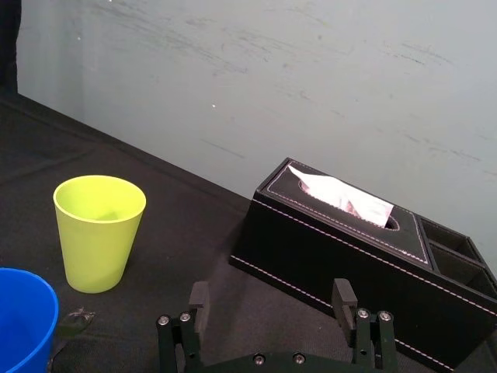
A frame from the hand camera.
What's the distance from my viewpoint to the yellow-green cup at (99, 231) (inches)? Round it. 8 in
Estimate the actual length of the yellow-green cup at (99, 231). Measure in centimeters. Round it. 10 cm
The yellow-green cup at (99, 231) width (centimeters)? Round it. 6 cm
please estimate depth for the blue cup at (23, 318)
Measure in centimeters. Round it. 17 cm
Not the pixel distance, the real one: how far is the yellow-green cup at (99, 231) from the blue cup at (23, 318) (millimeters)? 65 mm
